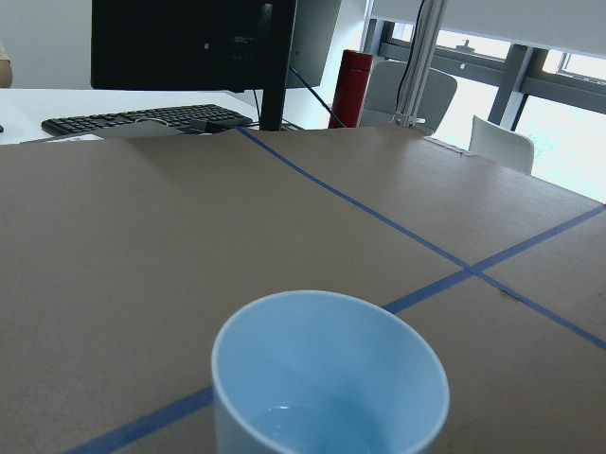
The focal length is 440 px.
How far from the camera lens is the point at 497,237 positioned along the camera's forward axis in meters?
0.474

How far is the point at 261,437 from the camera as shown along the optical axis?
114 mm

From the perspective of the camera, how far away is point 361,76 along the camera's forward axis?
86.6cm

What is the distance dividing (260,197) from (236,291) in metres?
0.173

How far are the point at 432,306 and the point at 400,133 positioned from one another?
0.561 meters

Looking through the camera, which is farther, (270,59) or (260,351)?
(270,59)

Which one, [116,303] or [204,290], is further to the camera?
[204,290]

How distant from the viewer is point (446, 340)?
0.979 feet

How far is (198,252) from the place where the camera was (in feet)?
1.129

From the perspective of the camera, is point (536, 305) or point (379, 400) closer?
point (379, 400)

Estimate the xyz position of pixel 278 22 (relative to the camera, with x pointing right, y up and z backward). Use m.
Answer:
(-0.039, 0.325, -0.698)

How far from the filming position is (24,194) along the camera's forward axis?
379mm

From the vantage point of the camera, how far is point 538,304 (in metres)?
0.363

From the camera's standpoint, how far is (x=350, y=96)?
0.881 meters

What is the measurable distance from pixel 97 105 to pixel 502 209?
0.897 m

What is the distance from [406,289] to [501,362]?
0.086m

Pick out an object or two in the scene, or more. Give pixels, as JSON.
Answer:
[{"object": "windows", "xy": [568, 113]}]

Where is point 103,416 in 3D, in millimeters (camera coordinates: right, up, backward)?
(-93, -89, -203)
